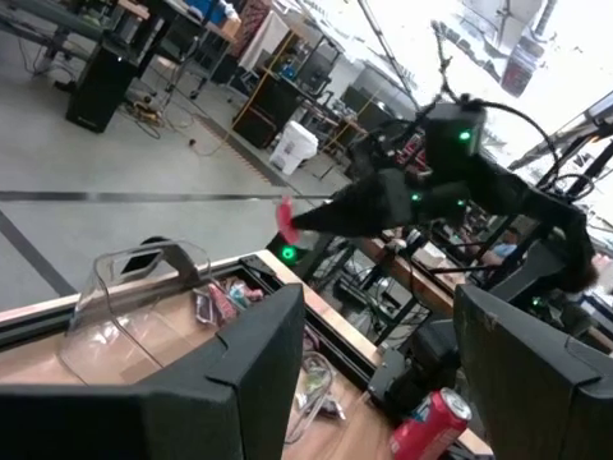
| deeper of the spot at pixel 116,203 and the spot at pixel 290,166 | spot at pixel 290,166 |
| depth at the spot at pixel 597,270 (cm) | 60 |
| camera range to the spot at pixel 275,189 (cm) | 490 |
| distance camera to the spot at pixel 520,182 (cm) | 47 |
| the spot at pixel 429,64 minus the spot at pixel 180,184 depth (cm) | 148 |
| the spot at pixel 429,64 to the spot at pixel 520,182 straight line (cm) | 492 |
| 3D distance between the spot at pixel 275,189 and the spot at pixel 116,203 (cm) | 247 |
